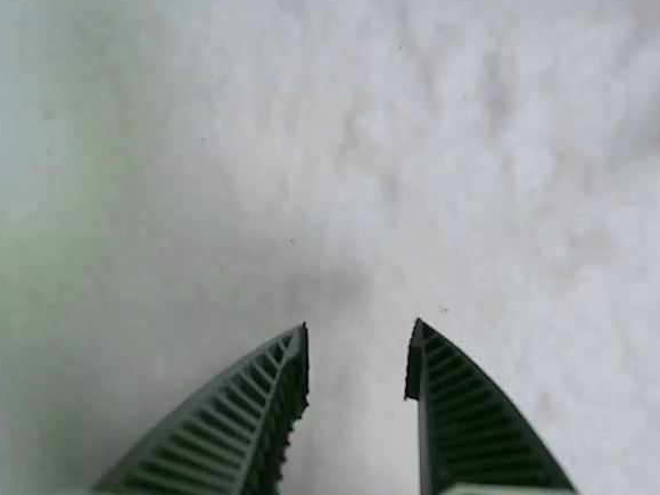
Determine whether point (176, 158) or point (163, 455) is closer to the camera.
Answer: point (163, 455)
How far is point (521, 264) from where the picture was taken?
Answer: 14.2 centimeters
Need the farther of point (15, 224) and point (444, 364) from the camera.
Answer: point (15, 224)
